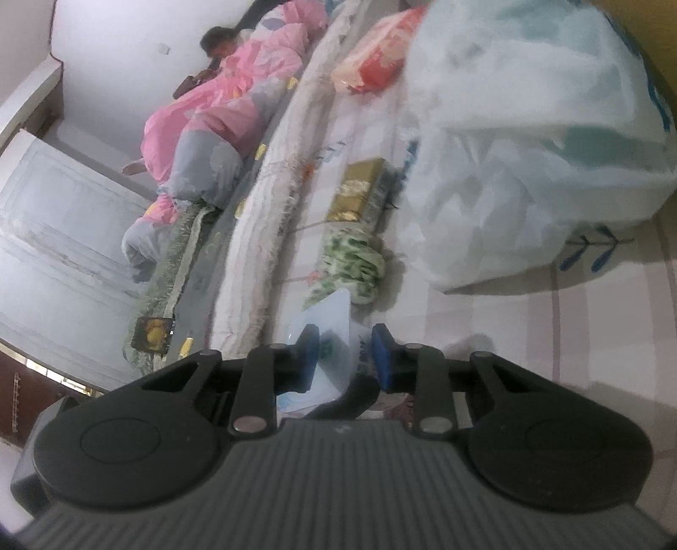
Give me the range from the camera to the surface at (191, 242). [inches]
27.3 in, roughly.
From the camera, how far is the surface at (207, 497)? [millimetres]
It's roughly 36 mm from the lens.
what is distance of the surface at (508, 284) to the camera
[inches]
I'd say 6.7 in.
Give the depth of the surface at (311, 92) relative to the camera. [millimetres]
Roughly 538 mm from the viewpoint.
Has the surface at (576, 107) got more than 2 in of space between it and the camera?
yep
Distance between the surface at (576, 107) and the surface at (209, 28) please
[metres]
Around 2.633 m.
